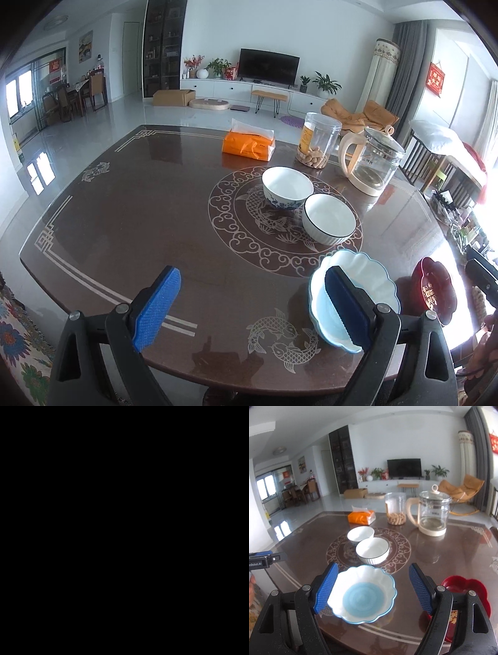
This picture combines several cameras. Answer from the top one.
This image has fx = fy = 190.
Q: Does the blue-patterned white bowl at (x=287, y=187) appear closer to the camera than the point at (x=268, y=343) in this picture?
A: No.
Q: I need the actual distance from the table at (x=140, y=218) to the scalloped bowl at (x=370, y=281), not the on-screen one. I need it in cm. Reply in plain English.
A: The real-world distance between the table at (x=140, y=218) and the scalloped bowl at (x=370, y=281) is approximately 46.1 centimetres.
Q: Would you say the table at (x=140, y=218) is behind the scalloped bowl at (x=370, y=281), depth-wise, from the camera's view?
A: Yes.
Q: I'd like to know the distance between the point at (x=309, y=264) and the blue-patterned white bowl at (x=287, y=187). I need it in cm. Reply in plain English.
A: The real-world distance between the point at (x=309, y=264) and the blue-patterned white bowl at (x=287, y=187) is approximately 18.0 centimetres.
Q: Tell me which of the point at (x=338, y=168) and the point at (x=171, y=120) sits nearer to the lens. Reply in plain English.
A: In the depth comparison of the point at (x=338, y=168) and the point at (x=171, y=120), the closer one is the point at (x=338, y=168).
